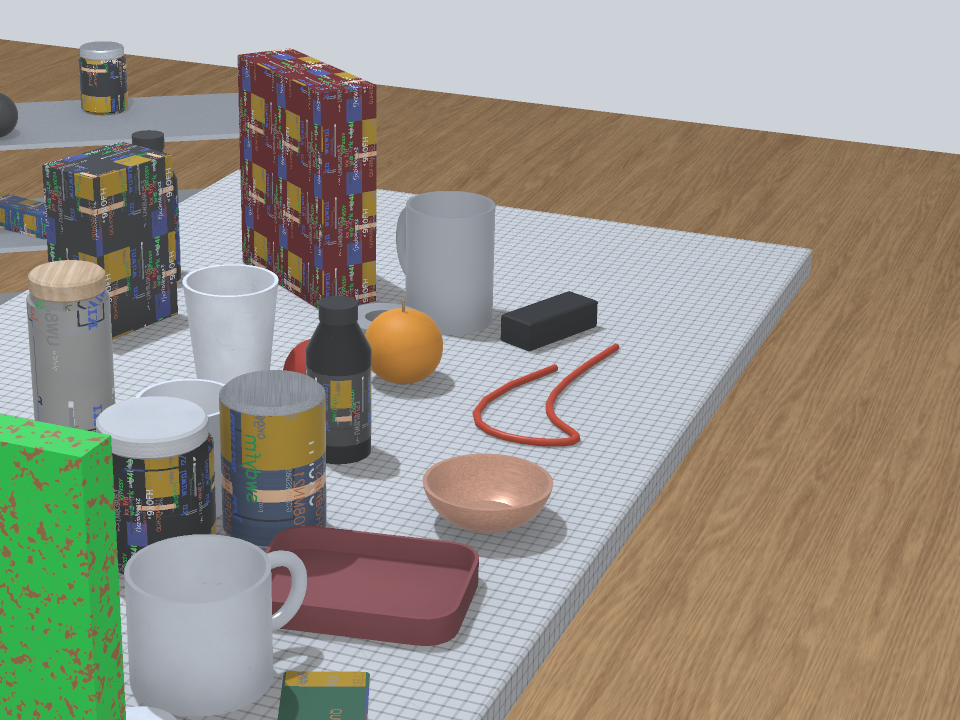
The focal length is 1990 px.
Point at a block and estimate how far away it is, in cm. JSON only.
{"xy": [548, 321], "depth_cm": 175.8}
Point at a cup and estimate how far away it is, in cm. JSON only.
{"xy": [231, 319], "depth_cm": 156.3}
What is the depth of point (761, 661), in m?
3.108
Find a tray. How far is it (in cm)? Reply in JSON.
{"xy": [377, 584], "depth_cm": 134.9}
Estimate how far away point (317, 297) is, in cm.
183.3
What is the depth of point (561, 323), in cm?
177.2
